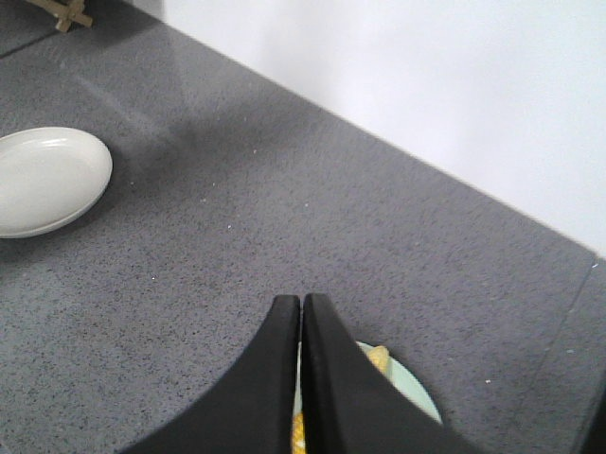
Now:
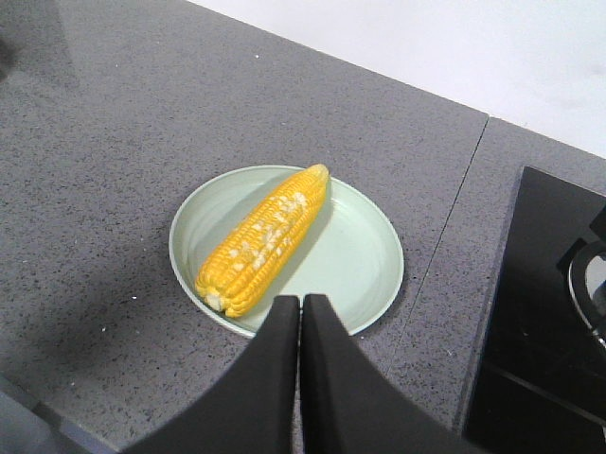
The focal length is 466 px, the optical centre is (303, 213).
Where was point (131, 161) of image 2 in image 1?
[209, 308]
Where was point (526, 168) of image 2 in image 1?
out of view
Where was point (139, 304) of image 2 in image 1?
out of view
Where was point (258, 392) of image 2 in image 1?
on the gripper
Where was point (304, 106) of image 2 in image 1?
[384, 237]
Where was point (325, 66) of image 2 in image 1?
[416, 179]
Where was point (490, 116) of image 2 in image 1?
[597, 257]
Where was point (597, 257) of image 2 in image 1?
out of view
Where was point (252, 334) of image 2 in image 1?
out of view
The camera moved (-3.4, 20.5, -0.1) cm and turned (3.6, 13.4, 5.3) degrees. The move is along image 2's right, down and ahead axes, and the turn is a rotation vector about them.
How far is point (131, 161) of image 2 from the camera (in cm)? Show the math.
Match in image 1: (209, 308)
Lens distortion: small
With the camera's turn undone = (209, 308) rotated by (-3.6, -13.4, -5.3) degrees = (97, 362)
Disparity in y = 362 - 161 = 201 px
Pixels from centre = 362 - 213 = 149 px
Depth = (focal length * move down - pixels from centre * move ahead) / disparity = (466 * 20.5 - 149 * (-0.1)) / 201 = (9553 - (-14.9)) / 201 = 9567.9 / 201 = 47.6 cm
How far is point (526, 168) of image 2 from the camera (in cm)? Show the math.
Match in image 1: out of view, so can't triangulate
Estimated depth ~ 58.1 cm
